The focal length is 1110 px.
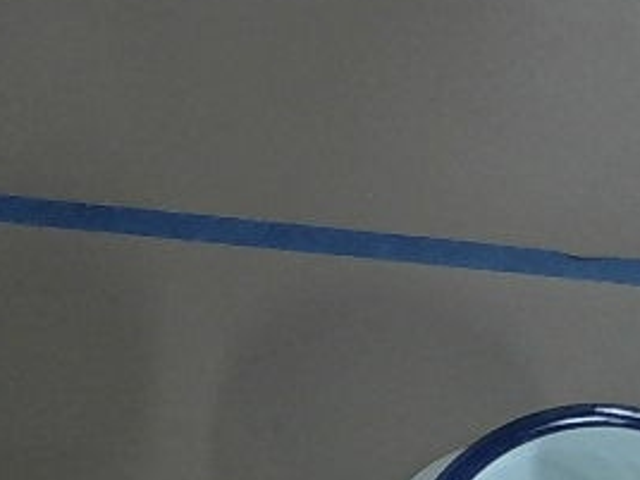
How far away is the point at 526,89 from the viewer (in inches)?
16.08

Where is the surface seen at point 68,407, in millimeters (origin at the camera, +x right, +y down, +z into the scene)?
(-85, 56, 369)

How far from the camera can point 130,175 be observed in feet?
1.275

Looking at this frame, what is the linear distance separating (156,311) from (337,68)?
0.356 feet

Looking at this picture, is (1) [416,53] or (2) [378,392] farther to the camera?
(1) [416,53]

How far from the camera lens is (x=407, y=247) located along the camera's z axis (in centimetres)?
39.2

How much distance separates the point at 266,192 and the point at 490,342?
9.4cm

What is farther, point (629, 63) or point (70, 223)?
point (629, 63)

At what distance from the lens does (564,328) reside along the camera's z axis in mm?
390

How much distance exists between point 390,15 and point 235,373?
14.1 cm

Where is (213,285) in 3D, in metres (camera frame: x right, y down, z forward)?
(-0.037, 0.016, 0.383)

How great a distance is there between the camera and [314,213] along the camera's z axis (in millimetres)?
392

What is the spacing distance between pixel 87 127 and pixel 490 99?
143 mm

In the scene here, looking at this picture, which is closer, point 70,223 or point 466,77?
point 70,223

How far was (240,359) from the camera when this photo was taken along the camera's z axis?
0.378 metres

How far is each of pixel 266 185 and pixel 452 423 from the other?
0.345 ft

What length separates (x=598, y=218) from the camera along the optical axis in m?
0.400

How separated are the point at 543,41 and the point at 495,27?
1.8 centimetres

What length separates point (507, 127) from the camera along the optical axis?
0.405 m

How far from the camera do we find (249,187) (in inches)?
15.42

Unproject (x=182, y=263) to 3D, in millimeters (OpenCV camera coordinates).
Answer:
(-48, 8, 384)
